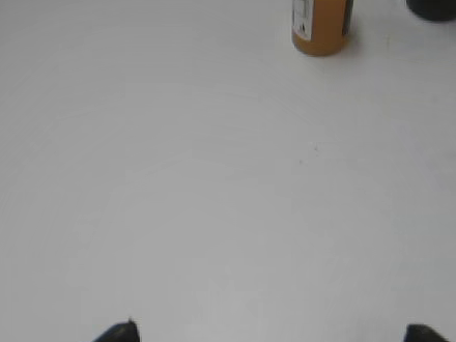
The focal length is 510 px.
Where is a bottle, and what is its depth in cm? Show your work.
Location: (321, 13)
Opposite edges: (292, 24), (349, 24)
Apparent span = 349 − 292 = 57 px
True span ≈ 4.7 cm
Depth = focal length × true span / apparent span = 510 × 4.7 / 57 = 42.1 cm
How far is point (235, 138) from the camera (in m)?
0.399
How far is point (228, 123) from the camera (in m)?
0.406
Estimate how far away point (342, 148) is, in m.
0.390
